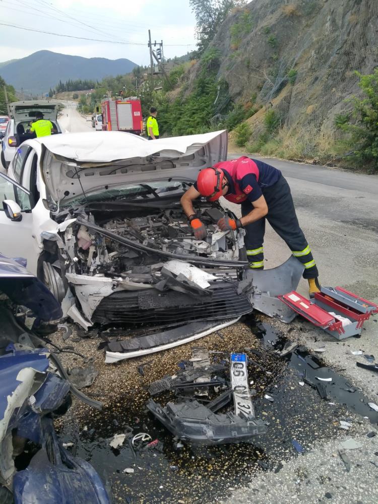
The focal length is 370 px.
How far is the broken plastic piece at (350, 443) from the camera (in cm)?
226.2
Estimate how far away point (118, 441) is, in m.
2.363
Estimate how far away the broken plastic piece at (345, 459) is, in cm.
216.6
